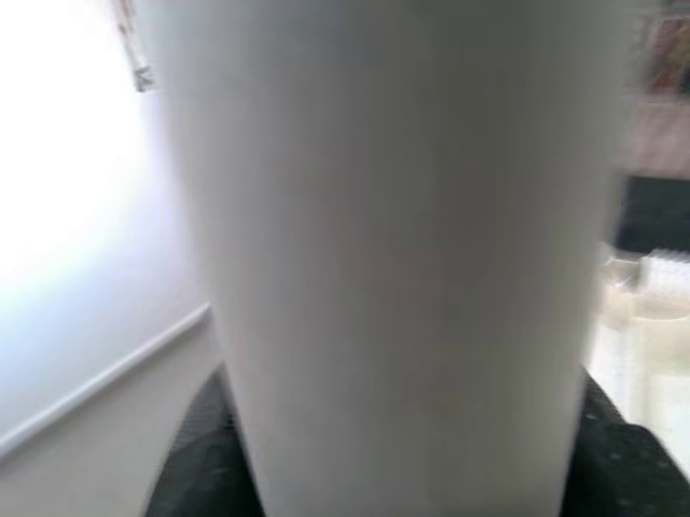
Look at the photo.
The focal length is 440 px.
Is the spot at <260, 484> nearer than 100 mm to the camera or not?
yes
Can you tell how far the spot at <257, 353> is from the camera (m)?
approx. 0.058 m
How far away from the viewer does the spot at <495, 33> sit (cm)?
approx. 4.0 cm
